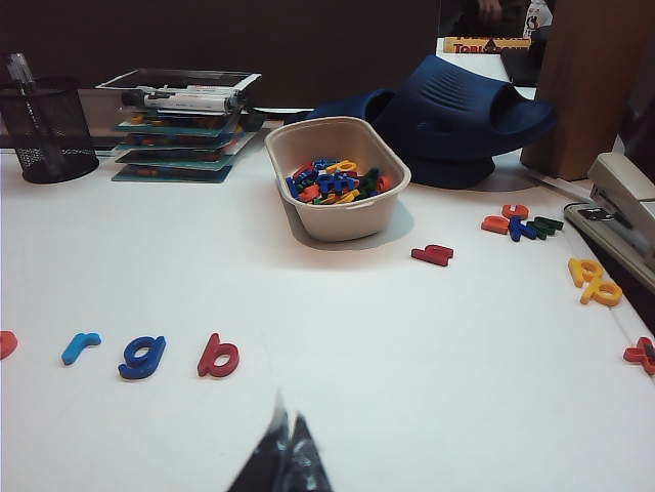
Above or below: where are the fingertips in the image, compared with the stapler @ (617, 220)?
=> Below.
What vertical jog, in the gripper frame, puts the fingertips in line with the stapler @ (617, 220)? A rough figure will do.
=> Down: 5 in.
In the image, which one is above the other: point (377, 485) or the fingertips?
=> The fingertips.
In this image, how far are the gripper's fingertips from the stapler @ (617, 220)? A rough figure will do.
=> 16 in.
